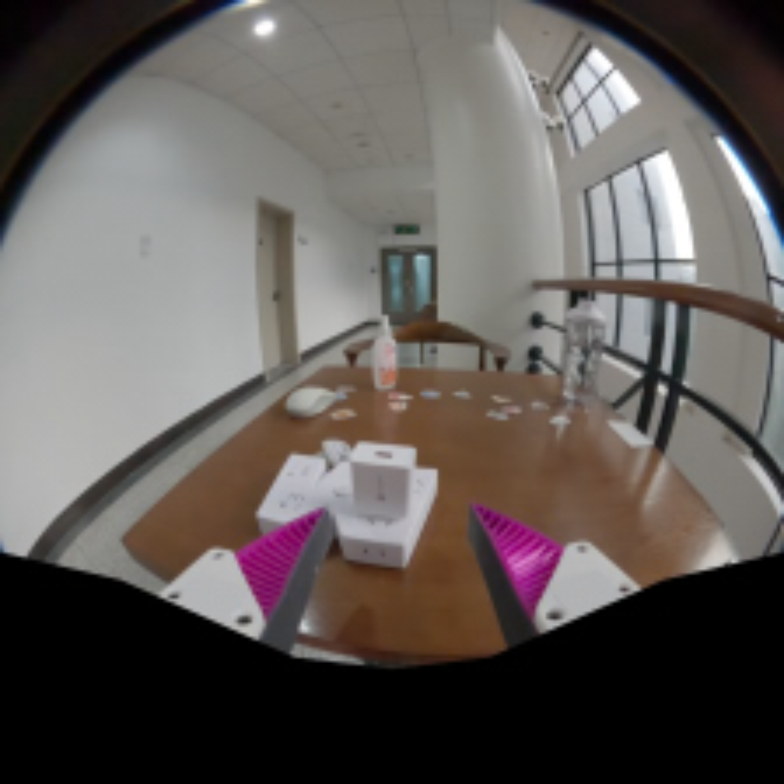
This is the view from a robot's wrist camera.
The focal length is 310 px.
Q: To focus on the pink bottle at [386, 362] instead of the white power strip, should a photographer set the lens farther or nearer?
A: farther
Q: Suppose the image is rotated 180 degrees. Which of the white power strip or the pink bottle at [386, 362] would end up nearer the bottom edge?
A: the pink bottle
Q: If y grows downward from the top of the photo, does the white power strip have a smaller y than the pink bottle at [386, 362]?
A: no
